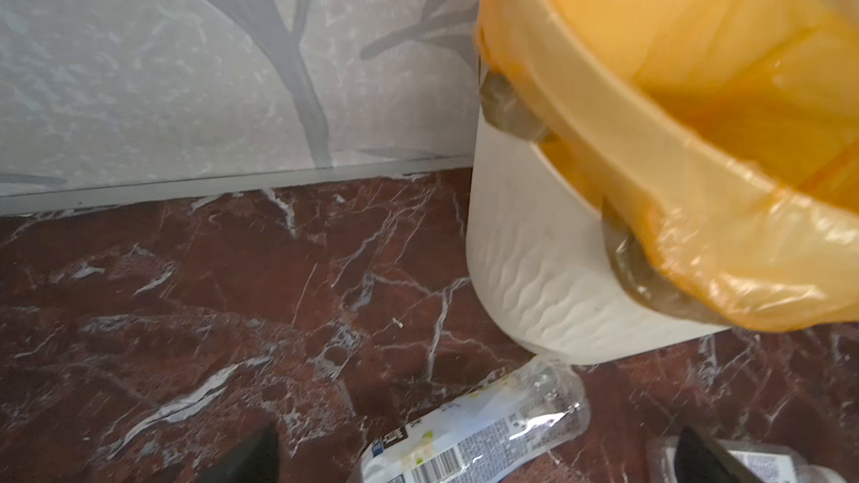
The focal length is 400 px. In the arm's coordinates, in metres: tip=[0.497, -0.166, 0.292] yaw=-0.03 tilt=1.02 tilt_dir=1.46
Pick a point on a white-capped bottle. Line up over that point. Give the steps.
White-capped bottle: pixel (421, 470)
Going straight down, the gripper lands at: (433, 473)
Gap right in the picture ≈ -0.008 m
Gap up in the picture ≈ 0.001 m
Picture right, in the arm's axes = (cos(yaw), sin(yaw)) = (cos(-0.03), sin(-0.03)) = (1.000, -0.030)
Picture up, in the arm's axes = (-sin(yaw), cos(yaw)) = (0.030, 1.000)
Move = gap right × picture right + gap up × picture up = -0.008 × (1.000, -0.030) + 0.001 × (0.030, 1.000) = (-0.008, 0.001) m
Goal = tip + move = (0.497, -0.166) + (-0.008, 0.001) = (0.489, -0.165) m
Length of the move = √((-0.008)² + 0.001²) = 0.008 m
Lined up to begin with (within 0.02 m)? 0.008 < 0.02, so yes
